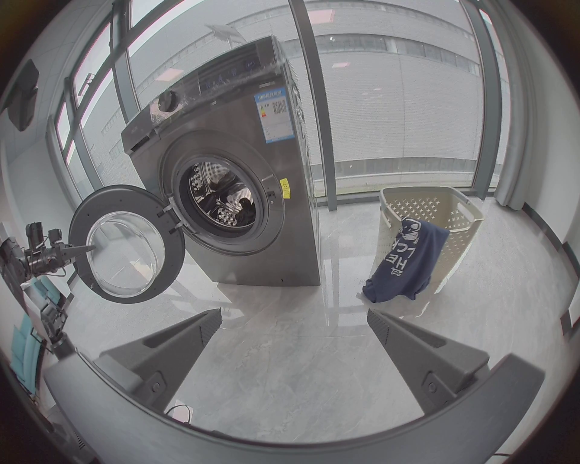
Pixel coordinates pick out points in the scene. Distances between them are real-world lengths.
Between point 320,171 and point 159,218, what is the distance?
0.996 m

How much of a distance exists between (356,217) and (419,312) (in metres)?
0.716

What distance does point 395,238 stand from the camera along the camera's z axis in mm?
437

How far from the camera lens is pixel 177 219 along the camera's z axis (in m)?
0.518

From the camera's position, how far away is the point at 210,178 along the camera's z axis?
0.749 meters

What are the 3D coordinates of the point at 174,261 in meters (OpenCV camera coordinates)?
(-0.462, 0.116, 0.532)

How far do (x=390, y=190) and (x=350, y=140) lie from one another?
599 millimetres

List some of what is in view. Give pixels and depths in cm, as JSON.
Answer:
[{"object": "machine", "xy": [297, 157], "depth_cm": 34.7}, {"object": "basket", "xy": [432, 208], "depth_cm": 56.2}]

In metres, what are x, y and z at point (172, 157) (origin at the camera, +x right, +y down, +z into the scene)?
(-0.359, -0.225, 0.380)

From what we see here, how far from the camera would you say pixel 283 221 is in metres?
0.477

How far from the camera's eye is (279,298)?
686mm

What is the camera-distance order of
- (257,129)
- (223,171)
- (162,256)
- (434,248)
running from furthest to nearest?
(223,171) → (162,256) → (434,248) → (257,129)

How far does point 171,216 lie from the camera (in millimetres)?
488

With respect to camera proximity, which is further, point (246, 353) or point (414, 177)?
point (414, 177)

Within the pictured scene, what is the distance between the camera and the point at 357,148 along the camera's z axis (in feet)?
3.213

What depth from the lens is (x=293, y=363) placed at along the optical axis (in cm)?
45.5

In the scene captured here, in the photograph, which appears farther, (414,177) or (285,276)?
(414,177)

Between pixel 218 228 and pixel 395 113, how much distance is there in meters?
1.274
